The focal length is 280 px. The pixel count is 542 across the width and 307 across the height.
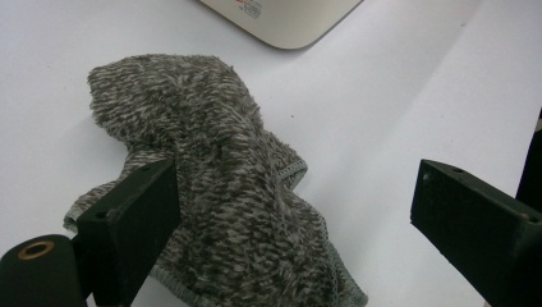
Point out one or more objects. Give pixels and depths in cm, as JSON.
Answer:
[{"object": "cloth", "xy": [219, 186], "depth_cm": 10.2}]

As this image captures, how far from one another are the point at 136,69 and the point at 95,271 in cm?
12.2

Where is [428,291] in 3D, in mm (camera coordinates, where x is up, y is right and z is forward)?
(-81, 94, 163)

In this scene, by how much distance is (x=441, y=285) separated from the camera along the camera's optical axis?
165 mm

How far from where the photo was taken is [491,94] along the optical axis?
23.8cm

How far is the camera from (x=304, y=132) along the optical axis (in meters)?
0.21

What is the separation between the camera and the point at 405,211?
18.5cm

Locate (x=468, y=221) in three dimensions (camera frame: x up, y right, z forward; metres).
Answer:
(-0.018, 0.053, 0.073)

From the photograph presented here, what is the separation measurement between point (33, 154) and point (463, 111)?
0.32 metres

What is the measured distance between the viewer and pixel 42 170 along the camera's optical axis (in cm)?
17.8

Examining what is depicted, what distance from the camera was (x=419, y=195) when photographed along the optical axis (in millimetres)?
92

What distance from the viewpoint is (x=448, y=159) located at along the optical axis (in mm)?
205

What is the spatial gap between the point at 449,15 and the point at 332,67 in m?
0.15

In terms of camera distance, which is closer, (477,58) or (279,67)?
(279,67)

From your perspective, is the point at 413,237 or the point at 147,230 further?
the point at 413,237

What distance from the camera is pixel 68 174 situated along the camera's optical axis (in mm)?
178

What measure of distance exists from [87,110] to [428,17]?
0.32 metres

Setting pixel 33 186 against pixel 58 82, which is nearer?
pixel 33 186
